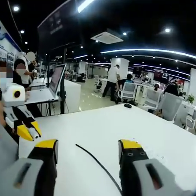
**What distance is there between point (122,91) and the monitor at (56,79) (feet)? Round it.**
8

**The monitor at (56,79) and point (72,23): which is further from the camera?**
monitor at (56,79)

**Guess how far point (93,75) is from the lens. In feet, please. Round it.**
17

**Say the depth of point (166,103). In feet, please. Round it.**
4

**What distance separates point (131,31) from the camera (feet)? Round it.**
8

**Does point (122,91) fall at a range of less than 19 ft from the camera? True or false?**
true

